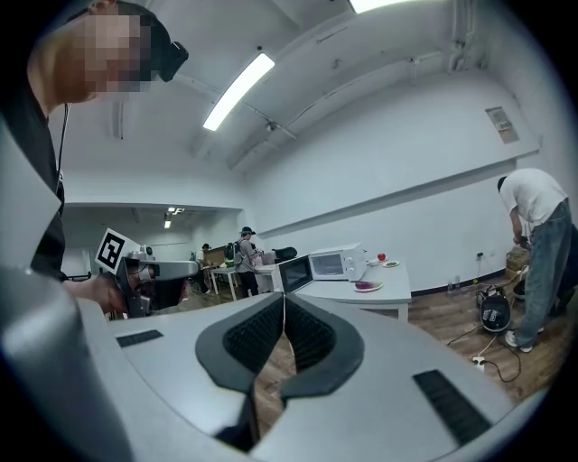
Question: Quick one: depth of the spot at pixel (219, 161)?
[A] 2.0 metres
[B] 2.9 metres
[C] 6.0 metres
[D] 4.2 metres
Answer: B

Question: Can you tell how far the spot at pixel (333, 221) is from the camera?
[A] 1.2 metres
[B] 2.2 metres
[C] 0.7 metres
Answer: B

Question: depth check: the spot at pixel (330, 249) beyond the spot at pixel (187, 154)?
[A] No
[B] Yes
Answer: A

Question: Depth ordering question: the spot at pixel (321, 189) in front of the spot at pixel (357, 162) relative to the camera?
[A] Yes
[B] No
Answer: B

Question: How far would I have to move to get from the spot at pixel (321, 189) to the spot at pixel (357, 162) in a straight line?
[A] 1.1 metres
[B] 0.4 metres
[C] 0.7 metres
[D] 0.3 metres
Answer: C

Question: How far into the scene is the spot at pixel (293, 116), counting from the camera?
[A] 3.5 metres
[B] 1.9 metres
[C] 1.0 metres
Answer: B

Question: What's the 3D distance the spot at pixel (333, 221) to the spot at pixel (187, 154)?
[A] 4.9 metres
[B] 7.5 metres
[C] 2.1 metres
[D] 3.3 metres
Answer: D

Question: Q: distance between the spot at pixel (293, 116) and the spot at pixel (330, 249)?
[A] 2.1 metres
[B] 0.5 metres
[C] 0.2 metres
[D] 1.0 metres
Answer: A

